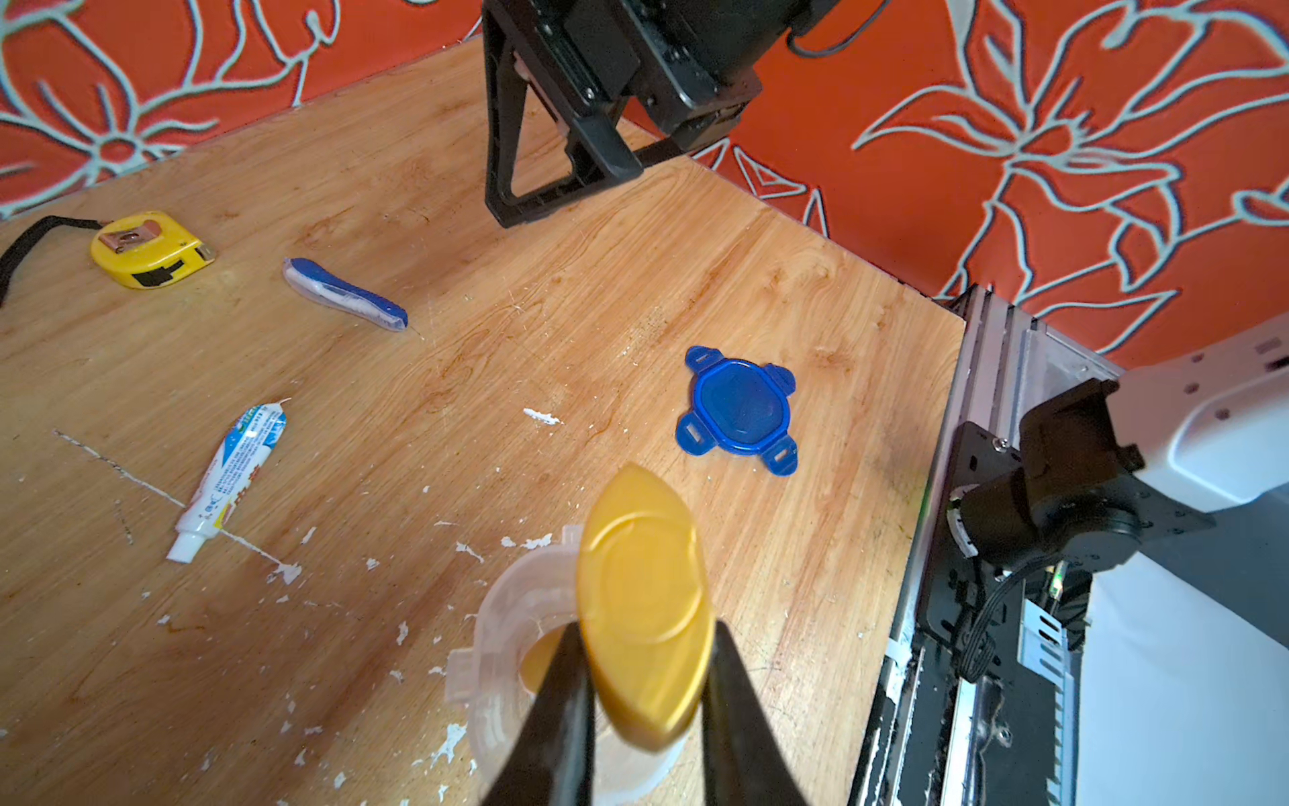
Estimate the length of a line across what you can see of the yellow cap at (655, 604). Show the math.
True size ≈ 2.3 cm
Endpoints: (580, 620), (708, 594)
Apparent size = √((708 − 580)² + (620 − 594)²) = 131 px
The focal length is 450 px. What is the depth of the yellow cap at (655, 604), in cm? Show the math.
Distance = focal length × true size ÷ apparent size = 450 × 2.3 ÷ 131 = 7.9 cm
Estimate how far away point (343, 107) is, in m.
0.502
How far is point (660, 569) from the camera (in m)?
0.085
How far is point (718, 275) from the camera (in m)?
0.481
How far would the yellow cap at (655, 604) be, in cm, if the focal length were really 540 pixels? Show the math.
Distance = focal length × true size ÷ apparent size = 540 × 2.3 ÷ 131 = 9.5 cm
